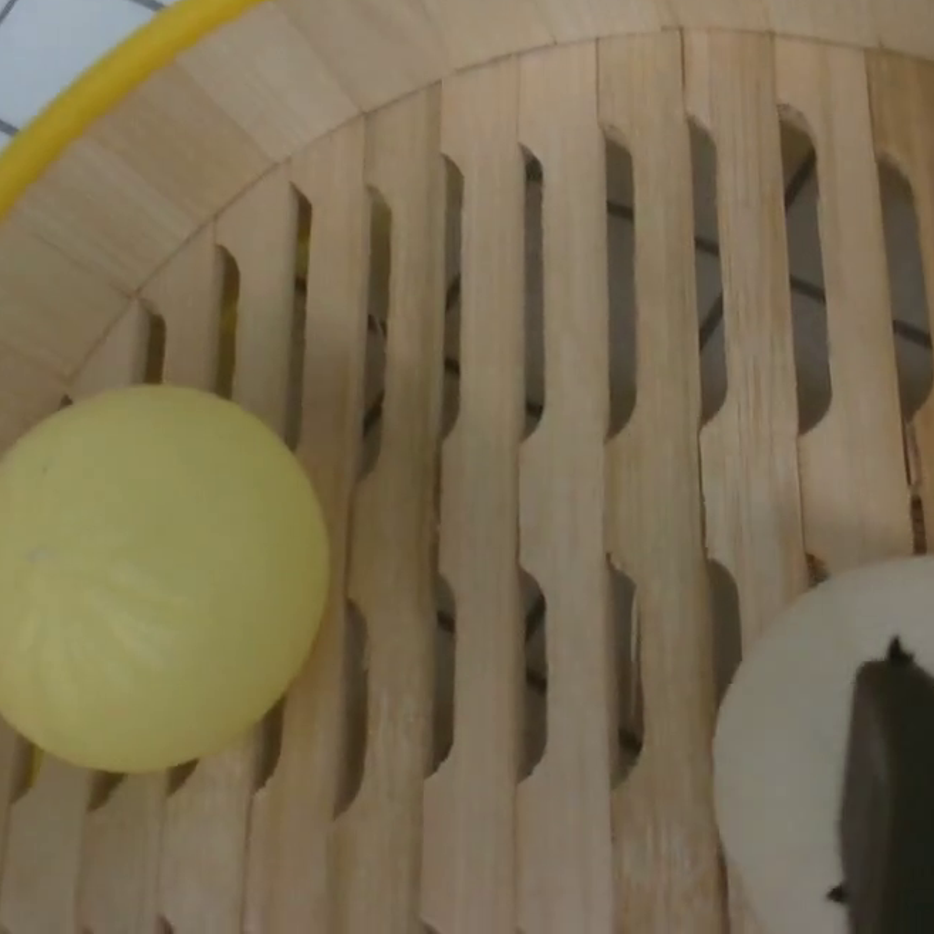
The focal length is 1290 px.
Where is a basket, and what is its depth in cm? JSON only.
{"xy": [457, 76], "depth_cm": 22.4}
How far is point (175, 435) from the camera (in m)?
0.183
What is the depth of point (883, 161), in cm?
19.7
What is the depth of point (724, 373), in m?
0.199
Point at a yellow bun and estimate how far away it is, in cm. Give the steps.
Pixel: (141, 562)
Edges: (3, 715), (279, 439)
Size in pixels = √((279 - 3)² + (715 - 439)²) = 390 px
Real size ≈ 5.3 cm
Depth = focal length · real size / size in pixels = 1290 · 5.3 / 390 = 17.5 cm
